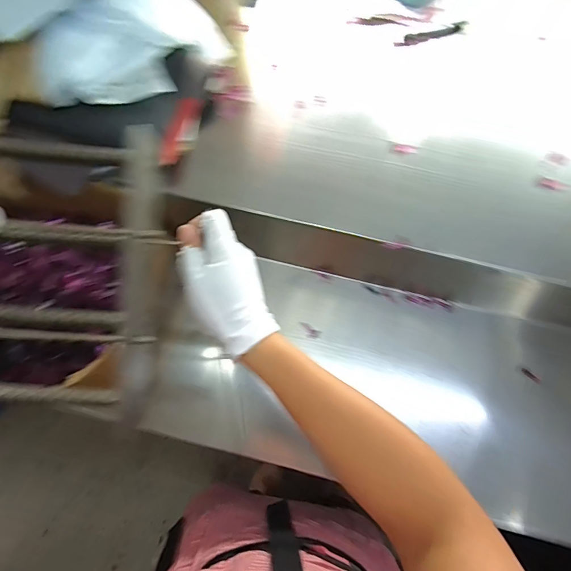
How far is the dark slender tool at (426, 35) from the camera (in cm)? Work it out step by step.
Opposite edges: (394, 44), (465, 26)
Real span across the line of sight: about 12.3 cm
Span in the image = sqrt((465 - 394)^2 + (44 - 26)^2) = 73 px
Focal length: about 360 px
Distance = focal length * real span / span in the image = 360 * 12.3 / 73 = 60.7 cm
